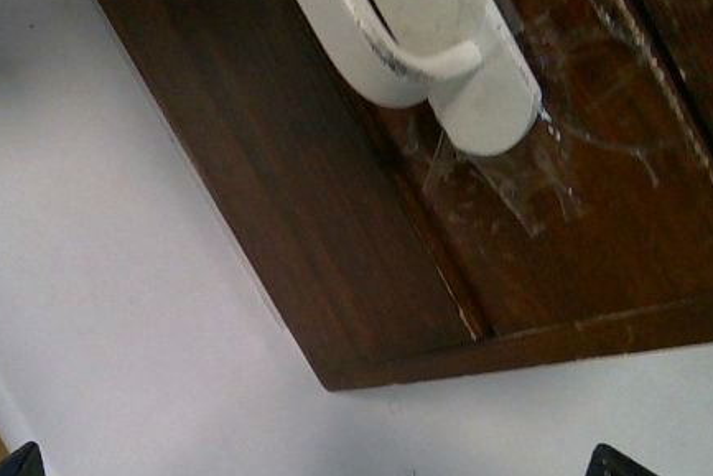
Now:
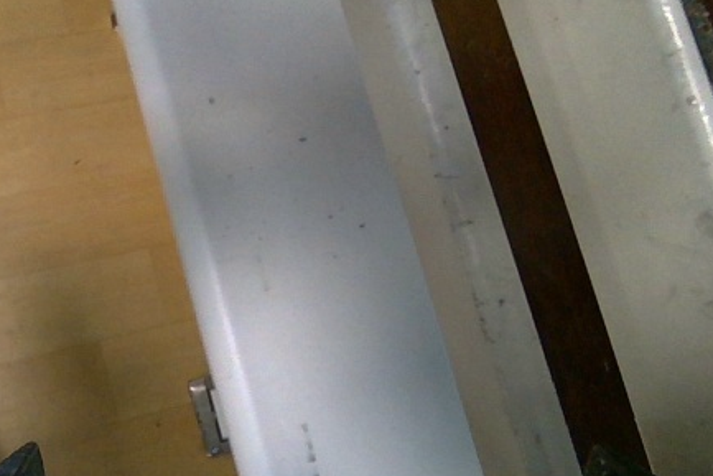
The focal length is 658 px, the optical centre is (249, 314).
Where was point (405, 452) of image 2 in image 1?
[58, 220]
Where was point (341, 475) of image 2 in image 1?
[2, 248]
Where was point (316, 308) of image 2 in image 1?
out of view
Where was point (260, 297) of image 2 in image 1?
out of view
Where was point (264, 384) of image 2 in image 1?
out of view
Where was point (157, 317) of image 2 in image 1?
out of view
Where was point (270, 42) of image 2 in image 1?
out of view
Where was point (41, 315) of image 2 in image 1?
out of view
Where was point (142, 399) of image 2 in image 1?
out of view
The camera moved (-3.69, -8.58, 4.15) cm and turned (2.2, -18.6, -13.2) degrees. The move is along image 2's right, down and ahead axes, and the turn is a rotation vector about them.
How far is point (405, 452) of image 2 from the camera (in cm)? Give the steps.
In image 1: (58, 220)
Lens distortion: small
Corrected for the turn = (58, 220) rotated by (-2.2, 18.6, 13.2) degrees = (298, 233)
Parallax in y = 233 - 452 = -219 px
Pixels from centre = 233 - 314 = -81 px
Depth = (focal length * move down - pixels from centre * move ahead) / parallax = (658 * (-8.58) - (-81) * 4.15) / (-219) = (-5645.64 - (-336.15)) / (-219) = -5309.49 / (-219) = 24.2 cm
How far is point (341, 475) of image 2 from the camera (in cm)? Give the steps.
In image 1: (2, 248)
Lens distortion: small
Corrected for the turn = (2, 248) rotated by (-2.2, 18.6, 13.2) degrees = (242, 249)
Parallax in y = 249 - 475 = -226 px
Pixels from centre = 249 - 314 = -65 px
Depth = (focal length * move down - pixels from centre * move ahead) / parallax = (658 * (-8.58) - (-65) * 4.15) / (-226) = (-5645.64 - (-269.75)) / (-226) = -5375.89 / (-226) = 23.8 cm
